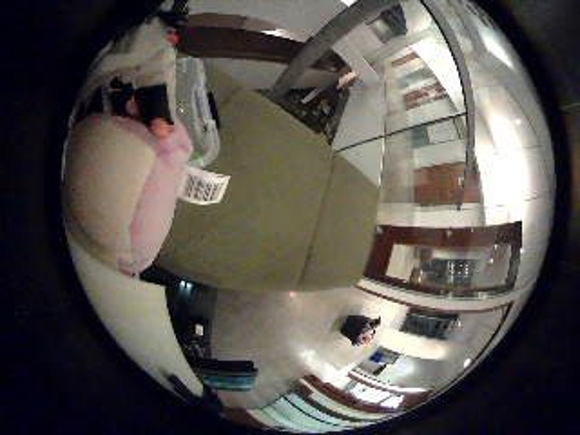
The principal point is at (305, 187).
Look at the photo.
Operator: Tell me how far it is between the surface at (321, 236) and the surface at (406, 80).
[A] 5.20 m
[B] 1.00 m
[C] 3.00 m
[D] 1.73 m
Robot: A
Operator: the surface at (265, 220) or the surface at (321, 236) nearer to camera
[A] the surface at (265, 220)
[B] the surface at (321, 236)
Robot: A
Operator: If I'm looking through this camera, how far away is the surface at (347, 183)?
[A] 1.15 m
[B] 0.77 m
Robot: B
Operator: Has the surface at (383, 183) got more than 4 m of space between it and the camera?
[A] No
[B] Yes
Robot: A
Operator: i need the depth for the surface at (396, 256)
[A] 1.58 m
[B] 0.75 m
Robot: A
Operator: Given the surface at (372, 173) and the surface at (406, 80), return the one closer to the camera.
[A] the surface at (372, 173)
[B] the surface at (406, 80)
Robot: A
